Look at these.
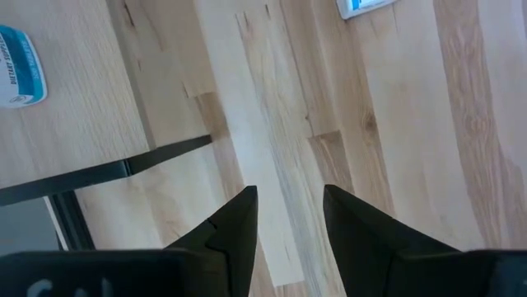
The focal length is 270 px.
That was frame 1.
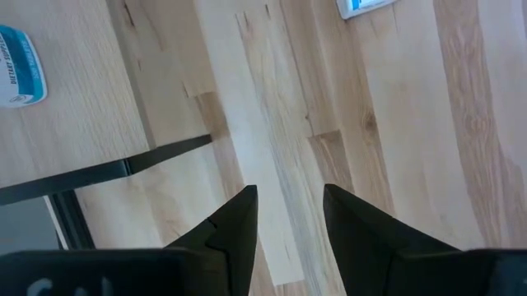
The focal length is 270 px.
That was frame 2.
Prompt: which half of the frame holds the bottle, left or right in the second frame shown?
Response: left

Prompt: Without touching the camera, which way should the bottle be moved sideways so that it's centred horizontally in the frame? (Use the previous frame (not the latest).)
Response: right

